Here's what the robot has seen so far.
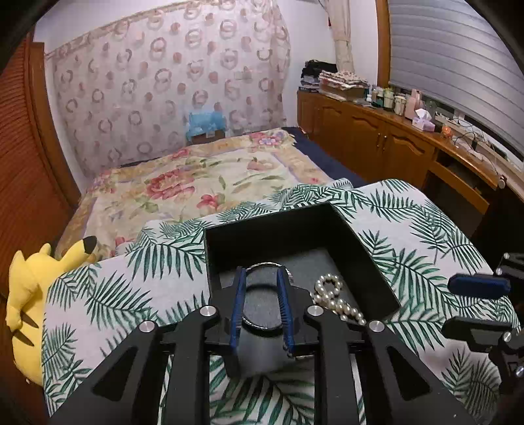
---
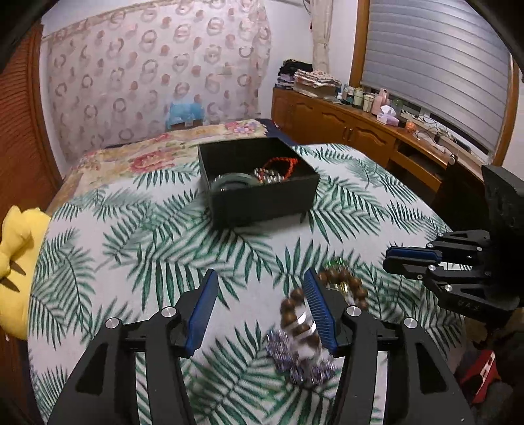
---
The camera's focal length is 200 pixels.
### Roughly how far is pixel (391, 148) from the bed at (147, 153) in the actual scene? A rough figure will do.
149 cm.

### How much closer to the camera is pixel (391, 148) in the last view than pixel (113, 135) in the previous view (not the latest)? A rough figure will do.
36 cm.

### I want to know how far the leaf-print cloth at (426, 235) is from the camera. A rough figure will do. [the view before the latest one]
23 cm.

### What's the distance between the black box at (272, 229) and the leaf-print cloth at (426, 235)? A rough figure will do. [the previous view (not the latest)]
24 cm.

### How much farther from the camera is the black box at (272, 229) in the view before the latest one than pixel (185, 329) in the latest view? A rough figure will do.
13 cm.

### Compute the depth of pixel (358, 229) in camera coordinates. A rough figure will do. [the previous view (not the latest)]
25 cm.

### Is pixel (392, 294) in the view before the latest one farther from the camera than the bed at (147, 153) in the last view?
No.

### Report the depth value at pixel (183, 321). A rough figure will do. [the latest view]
7 cm.

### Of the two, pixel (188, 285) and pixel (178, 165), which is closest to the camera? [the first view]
Pixel (188, 285).

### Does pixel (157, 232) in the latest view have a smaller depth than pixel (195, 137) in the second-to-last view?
Yes.

